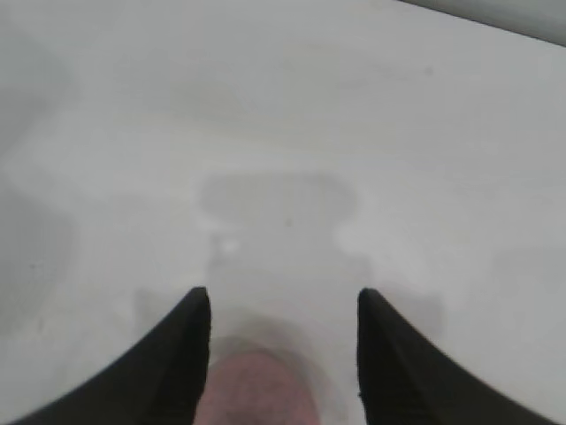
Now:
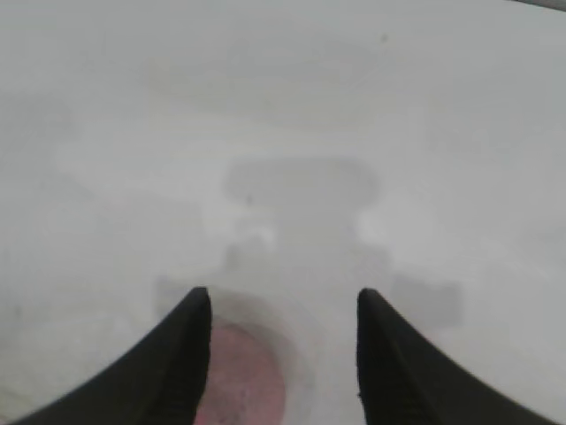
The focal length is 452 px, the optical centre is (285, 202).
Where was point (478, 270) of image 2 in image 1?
[513, 306]
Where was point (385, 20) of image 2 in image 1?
[431, 53]
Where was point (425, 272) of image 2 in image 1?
[462, 305]
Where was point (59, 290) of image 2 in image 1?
[84, 306]
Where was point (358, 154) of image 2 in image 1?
[400, 183]
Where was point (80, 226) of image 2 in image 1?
[111, 239]
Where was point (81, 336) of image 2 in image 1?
[105, 354]
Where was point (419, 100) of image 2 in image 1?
[462, 133]
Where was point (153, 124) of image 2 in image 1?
[194, 140]
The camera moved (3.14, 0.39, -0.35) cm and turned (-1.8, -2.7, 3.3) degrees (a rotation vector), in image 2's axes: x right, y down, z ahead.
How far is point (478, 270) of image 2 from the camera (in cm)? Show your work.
Match in image 1: (513, 306)
Lens distortion: small
Corrected for the turn = (513, 306) rotated by (1.8, 2.7, -3.3) degrees = (544, 279)
Shift in x = 544 - 478 = 66 px
Pixels from centre = 544 - 285 = 259 px
Depth = (focal length * move right - pixels from centre * move ahead) / shift = (452 * 3.14 - 259 * (-0.35)) / 66 = (1419.28 - (-90.65)) / 66 = 1509.93 / 66 = 22.9 cm
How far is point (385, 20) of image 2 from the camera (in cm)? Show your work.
Match in image 1: (431, 53)
Lens distortion: small
Corrected for the turn = (431, 53) rotated by (1.8, 2.7, -3.3) degrees = (447, 25)
Shift in x = 447 - 385 = 62 px
Pixels from centre = 447 - 285 = 162 px
Depth = (focal length * move right - pixels from centre * move ahead) / shift = (452 * 3.14 - 162 * (-0.35)) / 62 = (1419.28 - (-56.7)) / 62 = 1475.98 / 62 = 23.8 cm
